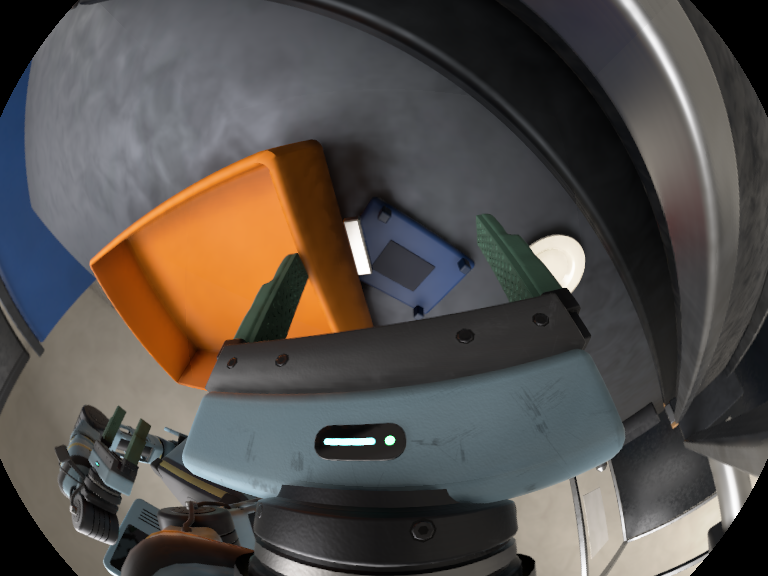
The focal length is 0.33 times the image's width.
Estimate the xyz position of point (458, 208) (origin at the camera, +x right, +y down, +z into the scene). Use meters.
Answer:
(0.073, -0.077, 0.231)

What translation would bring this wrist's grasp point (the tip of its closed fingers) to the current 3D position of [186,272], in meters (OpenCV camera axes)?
(-0.281, 0.003, 0.132)

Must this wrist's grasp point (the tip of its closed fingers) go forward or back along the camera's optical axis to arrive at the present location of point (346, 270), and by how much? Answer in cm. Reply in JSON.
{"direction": "forward", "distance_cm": 7.7}

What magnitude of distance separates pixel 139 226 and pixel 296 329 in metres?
0.23

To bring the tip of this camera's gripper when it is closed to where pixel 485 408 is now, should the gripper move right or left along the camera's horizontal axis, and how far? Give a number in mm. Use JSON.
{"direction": "right", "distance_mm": 18}

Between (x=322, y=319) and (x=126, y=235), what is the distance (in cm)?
25.2

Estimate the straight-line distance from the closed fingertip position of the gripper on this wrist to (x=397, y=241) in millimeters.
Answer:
97

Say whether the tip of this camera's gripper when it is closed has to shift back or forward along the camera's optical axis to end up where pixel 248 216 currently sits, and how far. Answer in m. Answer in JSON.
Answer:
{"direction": "forward", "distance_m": 0.079}

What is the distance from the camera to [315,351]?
0.07 meters

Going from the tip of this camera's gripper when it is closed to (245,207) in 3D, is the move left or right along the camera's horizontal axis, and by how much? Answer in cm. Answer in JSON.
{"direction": "left", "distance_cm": 14.3}

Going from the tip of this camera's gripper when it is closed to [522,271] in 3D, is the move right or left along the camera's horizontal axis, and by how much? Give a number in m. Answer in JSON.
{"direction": "right", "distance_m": 0.054}

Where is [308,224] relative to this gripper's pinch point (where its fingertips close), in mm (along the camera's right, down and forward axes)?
(-51, -17, 7)

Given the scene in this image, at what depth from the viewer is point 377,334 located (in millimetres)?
67

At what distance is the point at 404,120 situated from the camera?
0.18m

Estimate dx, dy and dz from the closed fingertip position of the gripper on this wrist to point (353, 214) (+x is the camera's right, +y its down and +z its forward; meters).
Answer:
(-0.032, -0.047, 0.091)

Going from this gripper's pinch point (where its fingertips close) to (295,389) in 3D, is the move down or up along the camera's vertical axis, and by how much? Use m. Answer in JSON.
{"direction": "down", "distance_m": 0.051}

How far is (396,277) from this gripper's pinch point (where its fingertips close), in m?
0.12

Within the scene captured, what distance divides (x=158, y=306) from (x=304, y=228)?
0.39m

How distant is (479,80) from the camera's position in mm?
128

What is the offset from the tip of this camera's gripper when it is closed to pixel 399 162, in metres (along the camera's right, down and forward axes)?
(0.012, -0.087, 0.057)
